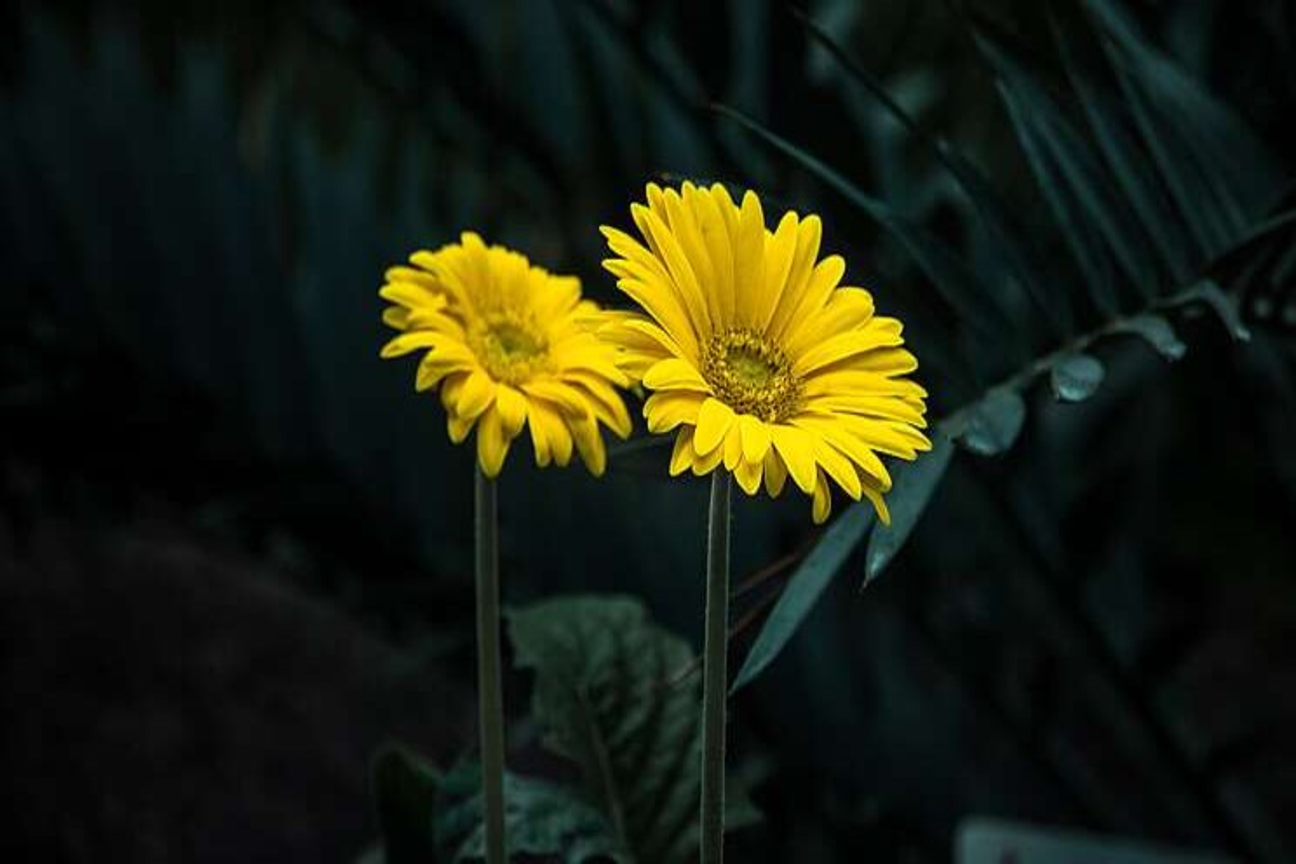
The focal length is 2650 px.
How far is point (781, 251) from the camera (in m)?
0.80
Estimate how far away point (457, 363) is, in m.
0.81
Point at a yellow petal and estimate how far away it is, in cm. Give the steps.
Location: (716, 249)
Opposite edges: (706, 190), (729, 321)
Apparent size = √((729 − 706)² + (321 − 190)²) = 133 px
Real size ≈ 4.0 cm
Depth = focal length × real size / apparent size = 2650 × 4.0 / 133 = 79.7 cm
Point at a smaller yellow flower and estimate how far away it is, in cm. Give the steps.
Location: (507, 352)
Opposite edges: (410, 262), (607, 455)
Apparent size = √((607 − 410)² + (455 − 262)²) = 276 px
Real size ≈ 8.8 cm
Depth = focal length × real size / apparent size = 2650 × 8.8 / 276 = 84.5 cm
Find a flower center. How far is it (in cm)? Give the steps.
Location: (751, 375)
Opposite edges: (708, 342), (795, 411)
Apparent size = √((795 − 708)² + (411 − 342)²) = 111 px
Real size ≈ 3.3 cm
Depth = focal length × real size / apparent size = 2650 × 3.3 / 111 = 78.8 cm
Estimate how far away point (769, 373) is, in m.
0.79
